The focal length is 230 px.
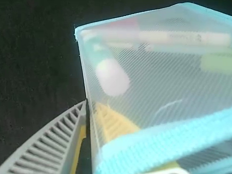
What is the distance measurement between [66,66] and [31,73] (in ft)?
0.18

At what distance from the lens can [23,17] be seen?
1.134 feet

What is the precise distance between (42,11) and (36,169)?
30.9 cm

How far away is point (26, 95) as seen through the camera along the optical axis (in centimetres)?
34.8

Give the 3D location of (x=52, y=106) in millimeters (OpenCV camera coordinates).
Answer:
(-96, 29, 346)

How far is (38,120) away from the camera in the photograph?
1.140 ft

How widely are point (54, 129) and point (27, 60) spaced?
0.27 metres

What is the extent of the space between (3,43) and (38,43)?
0.06 meters

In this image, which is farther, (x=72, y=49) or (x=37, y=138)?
(x=72, y=49)

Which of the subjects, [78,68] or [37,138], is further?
[78,68]

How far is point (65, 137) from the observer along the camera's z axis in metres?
0.10

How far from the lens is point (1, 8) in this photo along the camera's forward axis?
1.136ft

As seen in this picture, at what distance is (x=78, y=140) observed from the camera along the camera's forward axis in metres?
0.11

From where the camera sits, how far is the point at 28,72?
347 millimetres

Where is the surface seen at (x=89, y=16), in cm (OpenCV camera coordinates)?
(-4.0, -10.9, 34.5)

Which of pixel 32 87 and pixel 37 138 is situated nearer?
pixel 37 138

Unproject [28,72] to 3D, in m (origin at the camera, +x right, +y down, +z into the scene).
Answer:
(-0.134, -0.023, 0.347)

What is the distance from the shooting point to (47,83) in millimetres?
346

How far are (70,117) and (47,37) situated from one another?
0.25 m

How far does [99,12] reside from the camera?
0.34m
